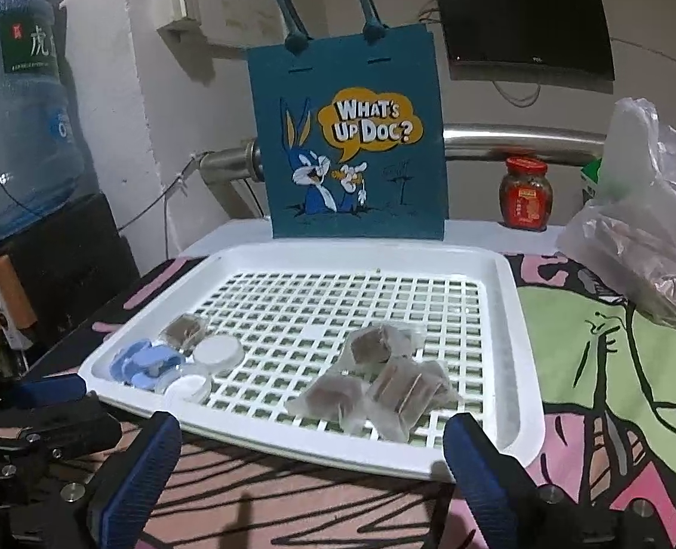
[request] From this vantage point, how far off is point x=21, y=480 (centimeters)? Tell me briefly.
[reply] Point x=21, y=480 sits 8 cm from the camera.
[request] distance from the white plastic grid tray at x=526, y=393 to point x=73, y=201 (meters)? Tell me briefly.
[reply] As the crow flies, the white plastic grid tray at x=526, y=393 to point x=73, y=201 is 0.64 m.
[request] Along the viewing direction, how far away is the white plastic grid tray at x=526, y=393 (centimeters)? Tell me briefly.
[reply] The distance between the lens and the white plastic grid tray at x=526, y=393 is 17 cm.
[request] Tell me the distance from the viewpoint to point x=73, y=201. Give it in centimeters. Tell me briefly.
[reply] The camera is separated from point x=73, y=201 by 48 cm.
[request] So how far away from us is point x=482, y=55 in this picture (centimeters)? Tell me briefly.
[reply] The range from the camera to point x=482, y=55 is 124 cm.
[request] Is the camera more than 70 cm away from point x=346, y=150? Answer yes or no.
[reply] no
